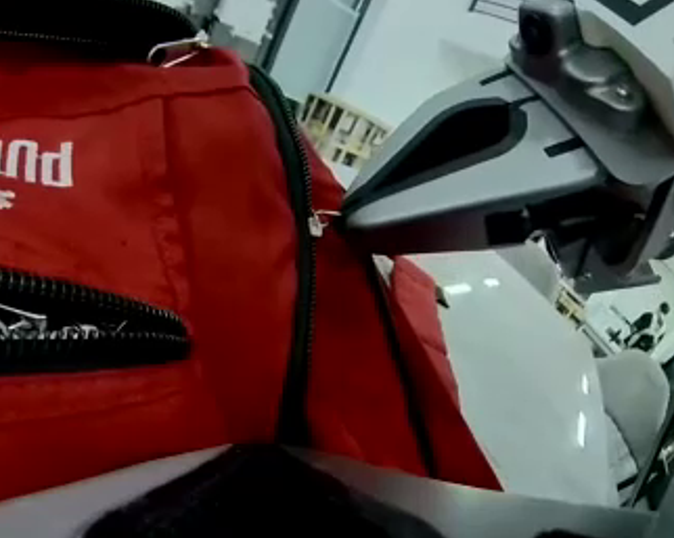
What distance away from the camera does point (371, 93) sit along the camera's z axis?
3733mm

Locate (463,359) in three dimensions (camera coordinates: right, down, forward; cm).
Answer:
(12.3, 8.3, 30.0)

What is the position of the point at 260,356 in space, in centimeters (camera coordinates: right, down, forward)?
(-2.8, 3.3, 11.3)

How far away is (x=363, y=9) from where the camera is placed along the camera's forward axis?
127.84 inches

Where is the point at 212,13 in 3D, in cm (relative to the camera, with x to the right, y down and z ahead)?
(-98.8, -239.9, 234.2)

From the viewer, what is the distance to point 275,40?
2897 mm

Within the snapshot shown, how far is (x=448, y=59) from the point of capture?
418.2 cm

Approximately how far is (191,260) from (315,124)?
266.0 cm

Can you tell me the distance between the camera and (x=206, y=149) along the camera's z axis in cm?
12.6

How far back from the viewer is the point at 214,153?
126 mm

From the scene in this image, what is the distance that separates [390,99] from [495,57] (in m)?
1.442

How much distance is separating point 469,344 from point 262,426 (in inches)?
11.13

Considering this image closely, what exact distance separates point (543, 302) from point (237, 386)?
792 millimetres

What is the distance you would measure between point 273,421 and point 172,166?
0.377 feet

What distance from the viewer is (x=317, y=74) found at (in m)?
3.489

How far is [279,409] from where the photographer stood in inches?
4.40

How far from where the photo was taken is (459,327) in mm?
349
